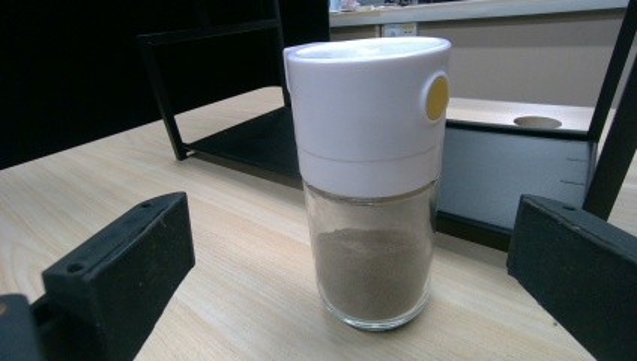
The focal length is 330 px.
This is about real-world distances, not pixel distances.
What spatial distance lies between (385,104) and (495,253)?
16.0cm

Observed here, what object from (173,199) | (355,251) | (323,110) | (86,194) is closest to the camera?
(173,199)

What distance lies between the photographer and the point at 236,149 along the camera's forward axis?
0.39 meters

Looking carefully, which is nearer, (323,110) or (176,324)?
(323,110)

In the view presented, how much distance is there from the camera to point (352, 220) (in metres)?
0.14

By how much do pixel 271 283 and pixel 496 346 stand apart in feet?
0.43

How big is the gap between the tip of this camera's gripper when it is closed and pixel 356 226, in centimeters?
2.9

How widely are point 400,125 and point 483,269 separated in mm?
139

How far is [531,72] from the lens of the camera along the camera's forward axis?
139.5cm

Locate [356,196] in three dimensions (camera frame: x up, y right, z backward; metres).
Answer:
(-0.006, 0.015, -0.128)

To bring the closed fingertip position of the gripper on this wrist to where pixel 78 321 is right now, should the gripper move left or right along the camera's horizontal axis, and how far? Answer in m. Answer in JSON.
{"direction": "left", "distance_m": 0.051}

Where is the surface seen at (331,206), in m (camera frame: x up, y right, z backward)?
(-0.011, 0.006, -0.137)

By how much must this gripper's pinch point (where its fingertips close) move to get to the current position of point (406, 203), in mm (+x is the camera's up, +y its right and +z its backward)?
(-3, 27, -19)

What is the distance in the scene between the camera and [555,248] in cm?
7.7

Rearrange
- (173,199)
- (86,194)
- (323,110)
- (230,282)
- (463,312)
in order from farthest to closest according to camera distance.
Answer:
(86,194) → (230,282) → (463,312) → (323,110) → (173,199)

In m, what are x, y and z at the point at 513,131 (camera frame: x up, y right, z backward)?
(0.053, 0.212, -0.353)

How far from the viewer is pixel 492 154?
318 millimetres

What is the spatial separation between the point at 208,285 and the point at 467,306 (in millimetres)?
162

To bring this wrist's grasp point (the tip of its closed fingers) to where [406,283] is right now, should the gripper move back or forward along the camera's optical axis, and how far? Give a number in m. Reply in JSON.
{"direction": "forward", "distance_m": 0.044}

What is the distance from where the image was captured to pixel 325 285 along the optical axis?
0.567 ft

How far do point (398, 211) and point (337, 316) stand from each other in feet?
0.27

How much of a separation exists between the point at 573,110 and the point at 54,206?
2.098 feet

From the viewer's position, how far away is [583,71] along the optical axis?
1290 millimetres

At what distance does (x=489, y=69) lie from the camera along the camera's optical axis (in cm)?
148.5

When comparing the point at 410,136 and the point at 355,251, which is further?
the point at 355,251

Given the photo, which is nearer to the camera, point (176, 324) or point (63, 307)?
point (63, 307)

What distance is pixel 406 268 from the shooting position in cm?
15.1
